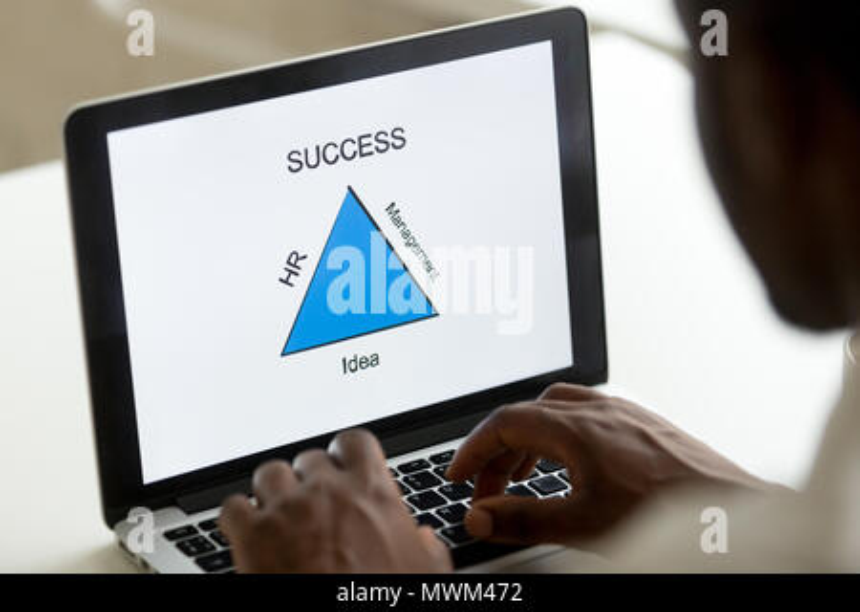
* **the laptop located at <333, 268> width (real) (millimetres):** 301
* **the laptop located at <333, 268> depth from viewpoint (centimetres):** 117
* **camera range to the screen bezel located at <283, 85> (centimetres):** 114
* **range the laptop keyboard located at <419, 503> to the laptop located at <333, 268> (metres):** 0.13
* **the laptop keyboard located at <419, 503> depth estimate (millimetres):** 1149
